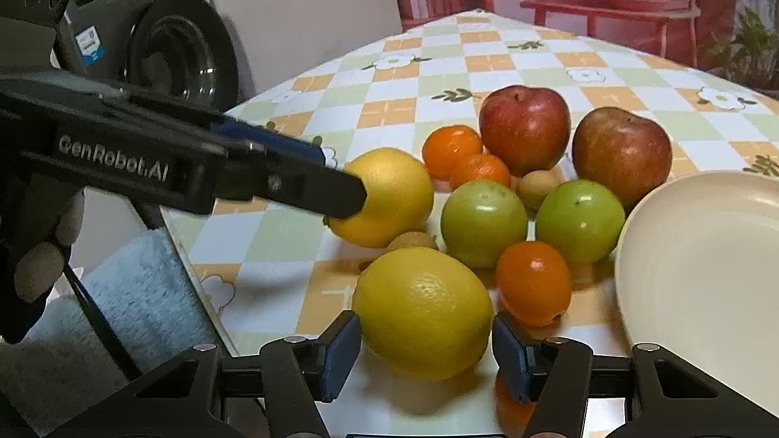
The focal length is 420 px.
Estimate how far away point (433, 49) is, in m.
0.52
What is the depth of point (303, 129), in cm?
39.9
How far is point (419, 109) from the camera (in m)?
0.39
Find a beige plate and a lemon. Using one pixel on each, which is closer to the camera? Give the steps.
Beige plate: pixel (739, 270), depth ≈ 18.8 cm
Lemon: pixel (422, 308), depth ≈ 13.5 cm
Depths: 13.5 < 18.8
Closer to the camera: lemon
